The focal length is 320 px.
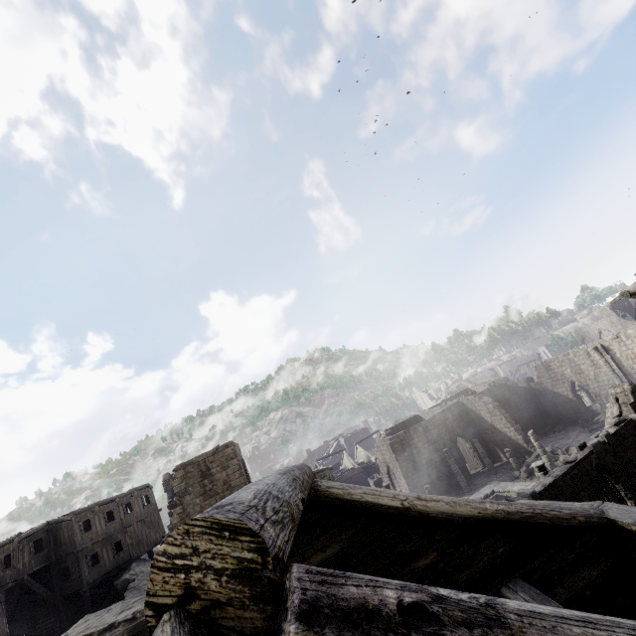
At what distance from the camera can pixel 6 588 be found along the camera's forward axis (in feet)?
77.6

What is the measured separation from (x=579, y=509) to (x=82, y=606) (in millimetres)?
37281

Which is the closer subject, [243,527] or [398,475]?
[243,527]

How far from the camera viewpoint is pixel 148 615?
1027mm

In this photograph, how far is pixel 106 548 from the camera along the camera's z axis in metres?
27.8

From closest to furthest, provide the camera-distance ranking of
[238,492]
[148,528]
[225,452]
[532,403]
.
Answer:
[238,492] → [225,452] → [148,528] → [532,403]

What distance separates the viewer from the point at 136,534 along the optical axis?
101 ft

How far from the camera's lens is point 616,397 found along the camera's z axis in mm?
17078

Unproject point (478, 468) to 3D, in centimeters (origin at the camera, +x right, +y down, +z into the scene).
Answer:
(1702, 1596, 3372)

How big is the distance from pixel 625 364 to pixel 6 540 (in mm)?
53925

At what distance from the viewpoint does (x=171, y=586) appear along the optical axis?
1053 millimetres

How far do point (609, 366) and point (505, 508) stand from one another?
3423 cm

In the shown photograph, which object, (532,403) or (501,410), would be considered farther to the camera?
(532,403)

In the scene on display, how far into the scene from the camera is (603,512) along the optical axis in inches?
209

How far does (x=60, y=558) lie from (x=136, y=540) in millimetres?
6122

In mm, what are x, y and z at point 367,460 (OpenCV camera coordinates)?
(7730, 22408, 49969)

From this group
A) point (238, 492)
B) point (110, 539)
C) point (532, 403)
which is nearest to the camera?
point (238, 492)

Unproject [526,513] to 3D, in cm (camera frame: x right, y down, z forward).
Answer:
(338, 317, 517)

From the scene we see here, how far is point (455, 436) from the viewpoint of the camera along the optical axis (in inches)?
1346

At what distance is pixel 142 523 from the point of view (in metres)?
31.9

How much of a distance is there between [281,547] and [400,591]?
0.46 m

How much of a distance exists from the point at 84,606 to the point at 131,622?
37.7 feet

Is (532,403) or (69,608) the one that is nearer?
(69,608)
